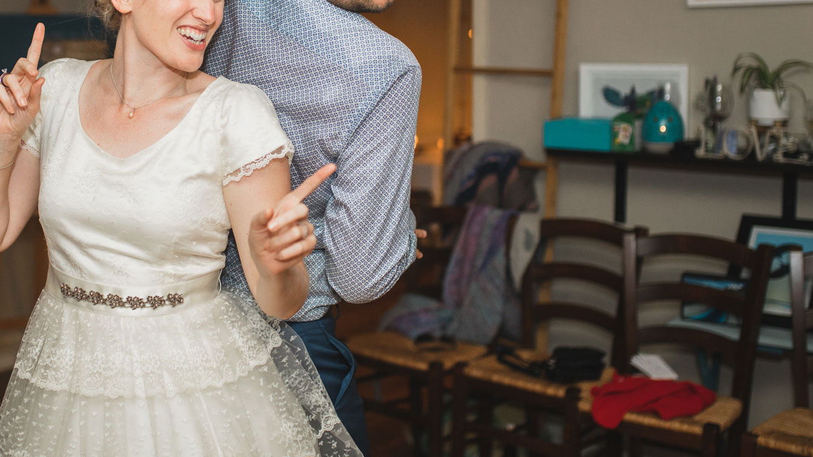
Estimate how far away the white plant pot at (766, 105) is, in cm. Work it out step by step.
Opposite edges: (748, 107), (789, 107)
Physical size ~ 14.0 cm
Size in the image = 789 - 748 = 41 px
Focal length ~ 980 px
Depth = focal length * physical size / size in the image = 980 * 14.0 / 41 = 334.6 cm
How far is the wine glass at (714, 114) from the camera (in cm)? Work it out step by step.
Opposite edges: (715, 76), (715, 152)
Physical size ~ 27.2 cm
Size in the image = 152 - 76 = 76 px
Depth = focal length * physical size / size in the image = 980 * 27.2 / 76 = 350.7 cm
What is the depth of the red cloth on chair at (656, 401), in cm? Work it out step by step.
Opposite edges: (591, 412), (714, 391)
Physical size ~ 38.9 cm
Size in the image = sqrt((714 - 591)**2 + (412 - 391)**2) = 125 px
Depth = focal length * physical size / size in the image = 980 * 38.9 / 125 = 305.0 cm
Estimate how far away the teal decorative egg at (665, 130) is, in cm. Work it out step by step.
Opposite edges: (663, 99), (663, 153)
Physical size ~ 19.8 cm
Size in the image = 153 - 99 = 54 px
Depth = focal length * physical size / size in the image = 980 * 19.8 / 54 = 359.3 cm
